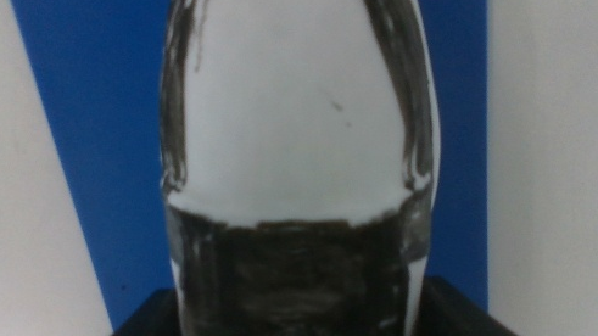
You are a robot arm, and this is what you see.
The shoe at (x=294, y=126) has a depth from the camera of 8.2 cm.
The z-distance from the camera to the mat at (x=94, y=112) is 12.1 cm.
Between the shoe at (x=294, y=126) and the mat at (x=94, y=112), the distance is 5.9 cm.
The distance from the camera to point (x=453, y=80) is 12.3 cm.
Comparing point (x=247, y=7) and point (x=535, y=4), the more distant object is point (x=535, y=4).
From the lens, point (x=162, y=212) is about 13.0 cm away.
